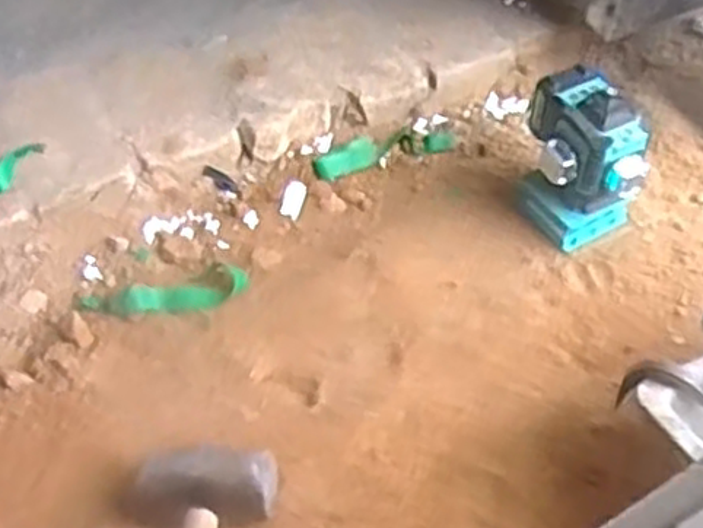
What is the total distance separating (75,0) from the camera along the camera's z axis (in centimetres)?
128.9

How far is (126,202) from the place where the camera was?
1059 mm

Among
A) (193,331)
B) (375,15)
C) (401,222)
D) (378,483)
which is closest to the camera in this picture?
(378,483)

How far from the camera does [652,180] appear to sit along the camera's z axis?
1144 mm

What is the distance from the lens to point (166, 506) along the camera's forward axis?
80.5cm

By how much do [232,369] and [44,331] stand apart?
0.697 feet

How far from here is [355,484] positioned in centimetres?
86.7

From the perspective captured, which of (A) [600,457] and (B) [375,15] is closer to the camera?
(A) [600,457]

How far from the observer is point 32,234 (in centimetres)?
101.2

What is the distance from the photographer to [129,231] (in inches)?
42.07

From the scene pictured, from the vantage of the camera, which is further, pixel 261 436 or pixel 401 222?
pixel 401 222

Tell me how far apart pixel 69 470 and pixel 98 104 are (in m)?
0.437

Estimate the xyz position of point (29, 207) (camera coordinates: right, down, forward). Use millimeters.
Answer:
(-340, -59, 1002)

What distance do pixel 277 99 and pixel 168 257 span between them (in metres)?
0.232

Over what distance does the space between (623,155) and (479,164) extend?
0.735 feet

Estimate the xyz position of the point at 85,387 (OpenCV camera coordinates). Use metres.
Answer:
(-0.257, 0.119, 0.920)

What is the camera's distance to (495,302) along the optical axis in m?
1.019

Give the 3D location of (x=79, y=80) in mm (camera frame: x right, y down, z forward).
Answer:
(-323, -217, 1121)

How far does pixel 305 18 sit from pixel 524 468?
672 millimetres

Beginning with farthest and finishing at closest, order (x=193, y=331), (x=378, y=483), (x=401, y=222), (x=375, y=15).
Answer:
(x=375, y=15), (x=401, y=222), (x=193, y=331), (x=378, y=483)

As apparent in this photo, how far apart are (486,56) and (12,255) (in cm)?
62.9

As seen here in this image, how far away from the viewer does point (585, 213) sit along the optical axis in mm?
1034

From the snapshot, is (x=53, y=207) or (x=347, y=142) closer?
(x=53, y=207)
